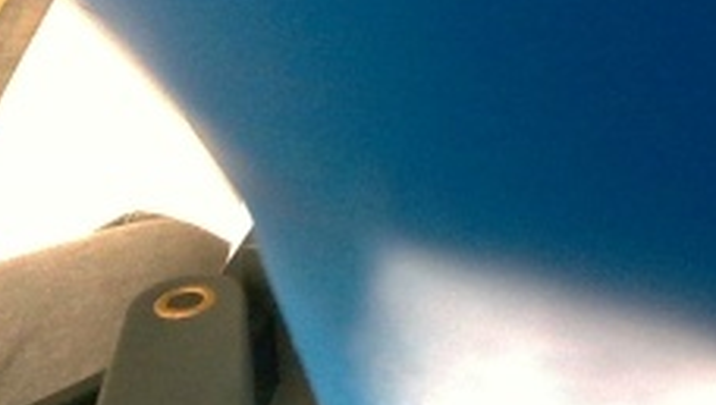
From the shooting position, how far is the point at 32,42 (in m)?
1.41

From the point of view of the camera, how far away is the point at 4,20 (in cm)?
145.1

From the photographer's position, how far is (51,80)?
1.34 m

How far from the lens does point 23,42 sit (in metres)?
1.41

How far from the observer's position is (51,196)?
3.833 ft

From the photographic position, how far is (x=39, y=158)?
1221 millimetres

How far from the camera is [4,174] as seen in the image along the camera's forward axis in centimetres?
120.2

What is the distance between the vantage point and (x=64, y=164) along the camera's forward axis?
1.21 metres
